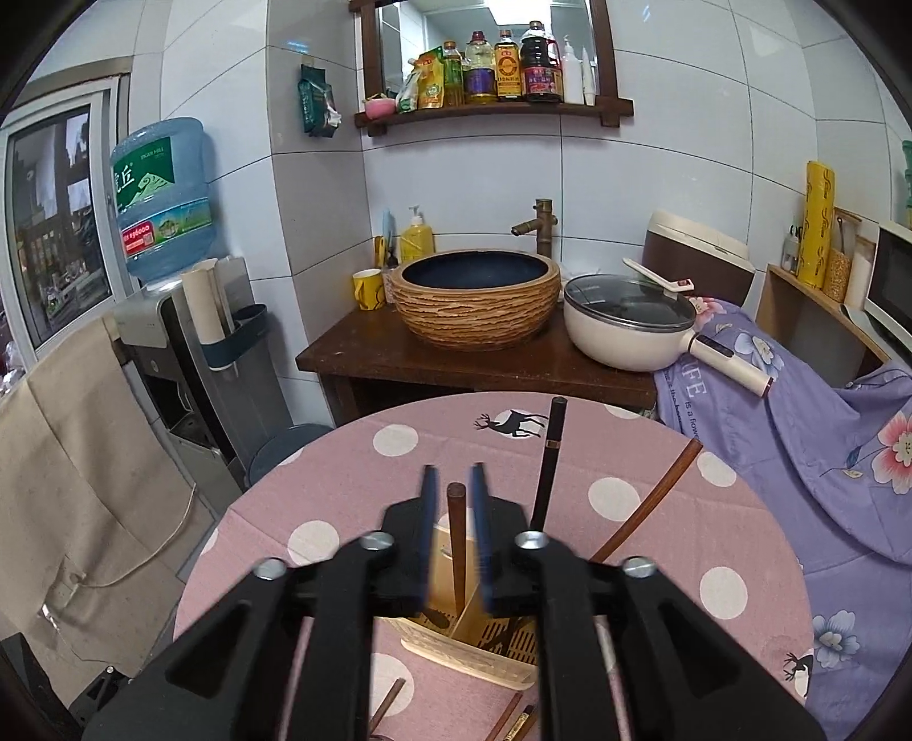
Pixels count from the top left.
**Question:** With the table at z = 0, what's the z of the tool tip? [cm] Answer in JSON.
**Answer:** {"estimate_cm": 25.1}

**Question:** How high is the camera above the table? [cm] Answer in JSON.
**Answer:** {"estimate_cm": 35.3}

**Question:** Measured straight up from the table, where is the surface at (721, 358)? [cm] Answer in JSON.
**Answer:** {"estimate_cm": 8.9}

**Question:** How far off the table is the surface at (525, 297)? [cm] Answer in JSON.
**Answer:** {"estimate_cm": 12.4}

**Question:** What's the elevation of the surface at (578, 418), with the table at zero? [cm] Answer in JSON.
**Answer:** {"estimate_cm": 0.0}

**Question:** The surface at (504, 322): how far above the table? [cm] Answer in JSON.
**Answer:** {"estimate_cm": 7.9}

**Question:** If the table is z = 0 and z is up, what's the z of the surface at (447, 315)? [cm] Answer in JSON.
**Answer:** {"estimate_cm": 10.0}

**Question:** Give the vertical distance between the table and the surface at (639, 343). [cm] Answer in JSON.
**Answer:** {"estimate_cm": 8.2}

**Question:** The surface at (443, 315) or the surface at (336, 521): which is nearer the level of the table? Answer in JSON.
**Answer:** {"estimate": "surface at (336, 521)"}

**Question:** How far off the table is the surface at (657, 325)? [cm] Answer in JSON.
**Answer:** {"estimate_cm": 11.7}

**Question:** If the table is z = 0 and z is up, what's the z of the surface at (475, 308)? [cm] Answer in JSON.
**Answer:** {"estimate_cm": 11.6}

